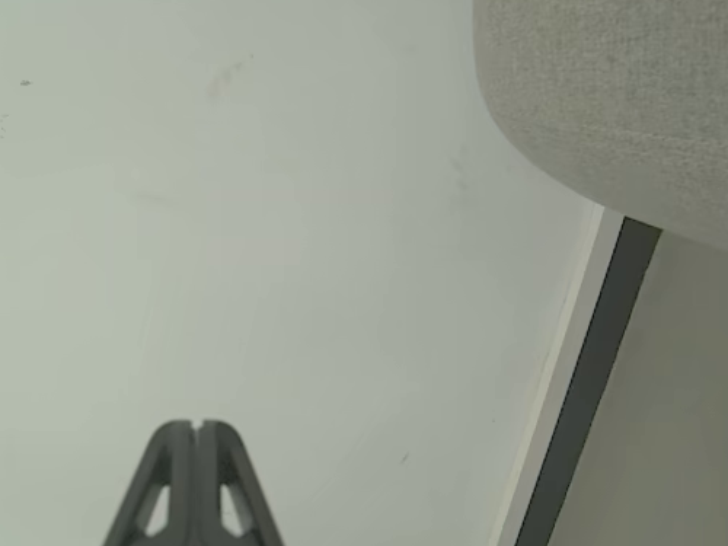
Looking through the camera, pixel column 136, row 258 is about 63.1 cm away.
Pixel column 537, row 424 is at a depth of 78.5 cm.
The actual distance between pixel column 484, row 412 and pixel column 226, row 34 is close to 44.4 cm.
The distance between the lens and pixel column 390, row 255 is 69.5 cm.
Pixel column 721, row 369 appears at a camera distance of 68.3 cm.
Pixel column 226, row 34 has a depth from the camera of 60.8 cm.
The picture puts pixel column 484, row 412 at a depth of 76.6 cm.
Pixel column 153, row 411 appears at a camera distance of 67.1 cm.
